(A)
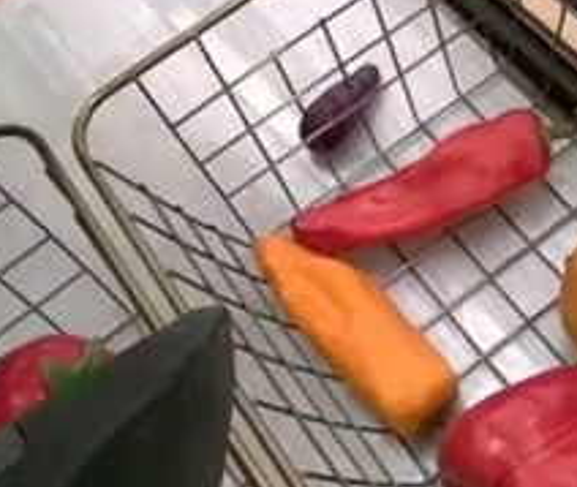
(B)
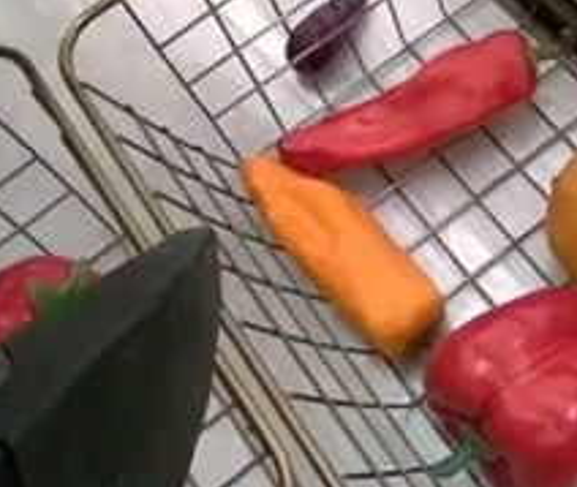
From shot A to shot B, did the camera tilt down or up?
Down
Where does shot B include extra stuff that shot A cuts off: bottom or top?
Bottom
